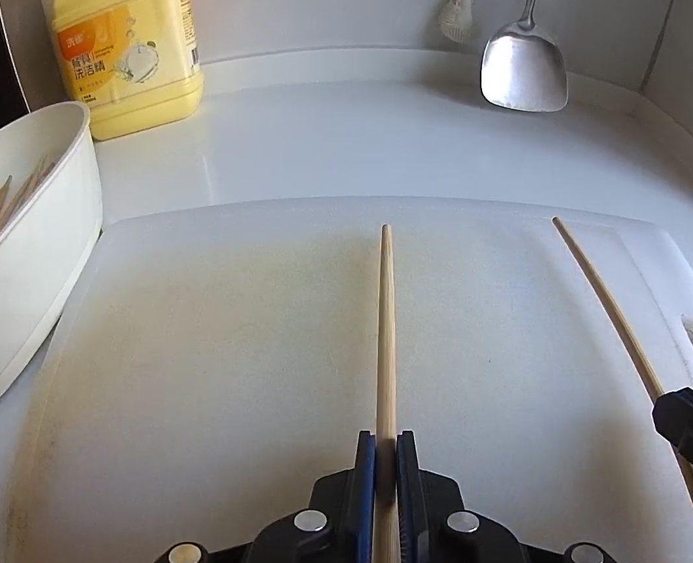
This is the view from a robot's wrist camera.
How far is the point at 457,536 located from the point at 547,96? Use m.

Approx. 0.415 meters.

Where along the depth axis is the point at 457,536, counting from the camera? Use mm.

Approx. 64 millimeters.

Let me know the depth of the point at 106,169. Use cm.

Approx. 31.1 centimeters.

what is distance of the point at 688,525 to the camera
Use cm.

Approx. 9.9 centimeters.

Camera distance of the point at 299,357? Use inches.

Approx. 6.4 inches.

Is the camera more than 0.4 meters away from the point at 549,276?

Nope.

